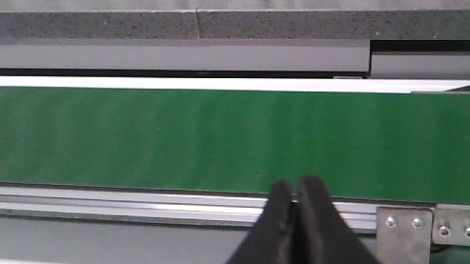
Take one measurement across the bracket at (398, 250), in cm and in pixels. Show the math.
True span ≈ 3.2 cm
Edge pixels: (377, 250), (429, 250)
Apparent span = 429 − 377 = 52 px
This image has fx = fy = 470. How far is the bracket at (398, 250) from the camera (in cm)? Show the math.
Distance = focal length × true span / apparent span = 470 × 3.2 / 52 = 28.9 cm
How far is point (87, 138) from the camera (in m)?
0.37
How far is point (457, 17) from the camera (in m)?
0.56
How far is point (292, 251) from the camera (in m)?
0.08
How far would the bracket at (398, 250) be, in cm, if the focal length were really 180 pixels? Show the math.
Distance = focal length × true span / apparent span = 180 × 3.2 / 52 = 11.1 cm
